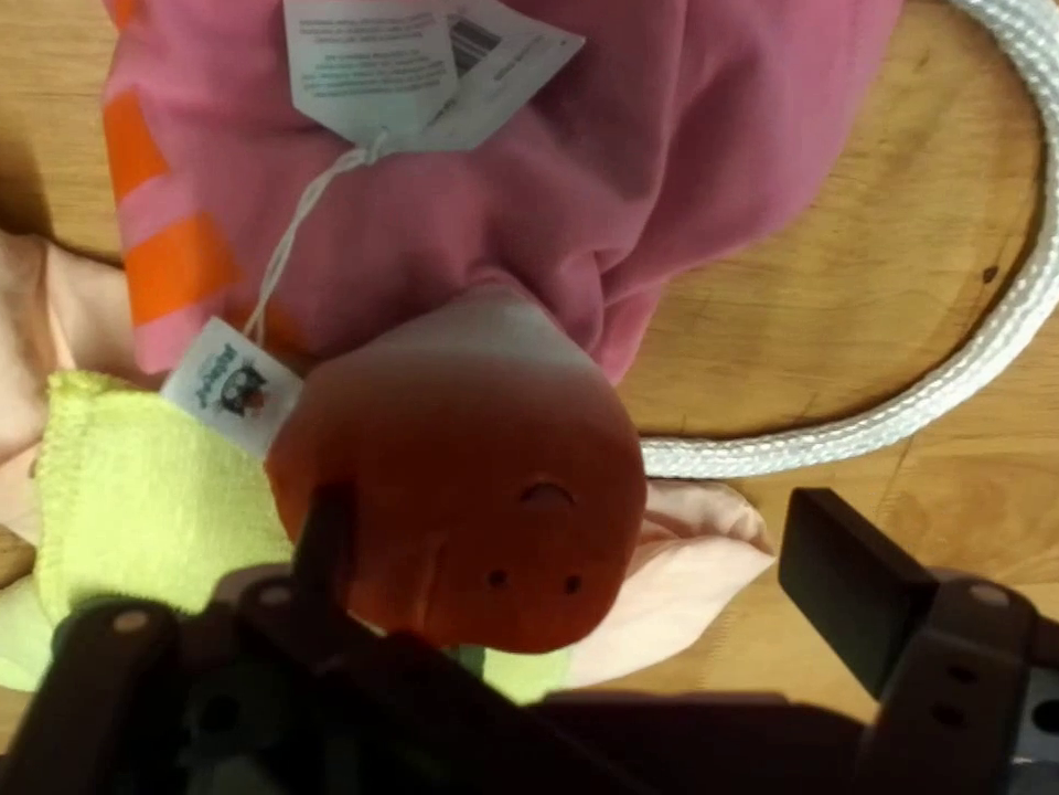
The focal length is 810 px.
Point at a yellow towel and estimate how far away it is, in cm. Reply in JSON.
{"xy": [149, 508], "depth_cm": 19.6}
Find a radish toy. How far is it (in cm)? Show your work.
Location: (469, 452)
Opposite edges: (389, 334), (543, 651)
Size in pixels = √((543 - 389)² + (651 - 334)²) = 352 px
Actual size ≈ 6.7 cm
Depth = focal length × actual size / size in pixels = 810 × 6.7 / 352 = 15.4 cm
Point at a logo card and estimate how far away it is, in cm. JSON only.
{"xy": [233, 385], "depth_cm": 15.8}
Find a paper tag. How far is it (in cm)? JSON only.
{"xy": [370, 82], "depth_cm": 16.1}
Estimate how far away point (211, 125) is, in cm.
15.9
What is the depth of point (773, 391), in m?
0.275
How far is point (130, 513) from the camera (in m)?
0.197
